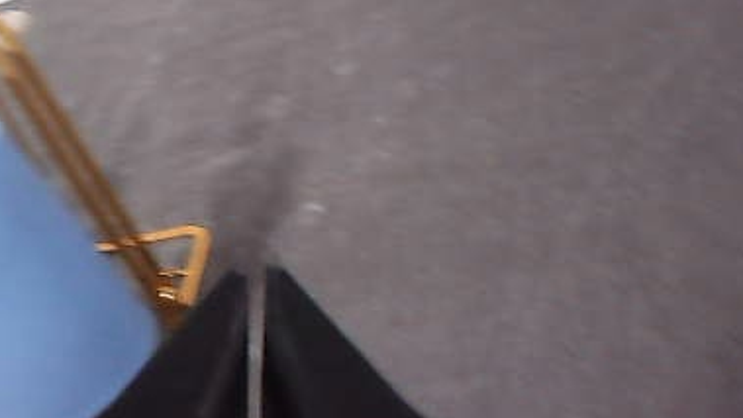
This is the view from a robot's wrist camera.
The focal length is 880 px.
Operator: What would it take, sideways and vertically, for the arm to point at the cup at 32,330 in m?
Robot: 0.076 to the left, 0.117 down
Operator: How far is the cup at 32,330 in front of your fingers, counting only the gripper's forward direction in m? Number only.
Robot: 0.151
